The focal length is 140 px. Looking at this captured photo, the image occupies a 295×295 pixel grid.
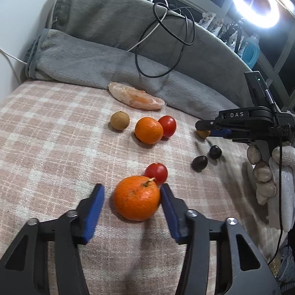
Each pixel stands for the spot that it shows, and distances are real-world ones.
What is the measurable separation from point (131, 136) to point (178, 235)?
0.138 metres

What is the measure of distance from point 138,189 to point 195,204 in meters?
0.091

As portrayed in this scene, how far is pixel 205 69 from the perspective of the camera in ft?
0.906

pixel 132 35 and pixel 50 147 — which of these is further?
pixel 132 35

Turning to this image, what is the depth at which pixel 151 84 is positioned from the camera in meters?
0.248

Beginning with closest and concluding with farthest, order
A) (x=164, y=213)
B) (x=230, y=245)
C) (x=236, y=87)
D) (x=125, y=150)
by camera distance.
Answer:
(x=230, y=245), (x=164, y=213), (x=125, y=150), (x=236, y=87)

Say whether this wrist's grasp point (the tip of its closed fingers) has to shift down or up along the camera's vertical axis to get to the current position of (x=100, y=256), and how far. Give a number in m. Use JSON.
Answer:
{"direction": "down", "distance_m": 0.047}

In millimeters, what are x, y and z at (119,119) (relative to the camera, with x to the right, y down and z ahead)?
(-34, -34, 166)

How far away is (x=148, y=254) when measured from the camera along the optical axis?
96mm

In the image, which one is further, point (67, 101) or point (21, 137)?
point (67, 101)

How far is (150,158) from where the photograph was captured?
17.1 cm

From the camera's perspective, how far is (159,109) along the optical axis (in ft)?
0.847

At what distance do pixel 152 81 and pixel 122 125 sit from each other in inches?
5.22

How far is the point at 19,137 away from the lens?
10.7cm

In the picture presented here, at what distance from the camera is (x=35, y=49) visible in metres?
0.136

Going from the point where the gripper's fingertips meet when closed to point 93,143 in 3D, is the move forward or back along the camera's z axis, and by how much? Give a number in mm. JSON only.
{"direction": "forward", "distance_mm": 20}

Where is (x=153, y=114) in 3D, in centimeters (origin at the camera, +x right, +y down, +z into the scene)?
(1.1, -5.6, 23.7)

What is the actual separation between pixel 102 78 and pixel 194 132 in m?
0.200

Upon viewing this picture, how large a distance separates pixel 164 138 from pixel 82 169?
4.99 inches

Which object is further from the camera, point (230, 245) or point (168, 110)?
point (168, 110)

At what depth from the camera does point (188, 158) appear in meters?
0.203

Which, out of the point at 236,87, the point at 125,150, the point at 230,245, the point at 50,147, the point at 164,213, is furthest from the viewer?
the point at 236,87

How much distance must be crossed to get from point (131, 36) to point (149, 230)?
31.8cm

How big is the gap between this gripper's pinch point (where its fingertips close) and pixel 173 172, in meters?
0.065

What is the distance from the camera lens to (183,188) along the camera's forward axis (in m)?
0.163

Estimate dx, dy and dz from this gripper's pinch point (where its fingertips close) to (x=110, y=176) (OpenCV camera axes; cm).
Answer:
(-2.2, -1.0, 0.3)

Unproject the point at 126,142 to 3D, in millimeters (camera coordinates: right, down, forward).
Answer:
(-26, -7, 171)
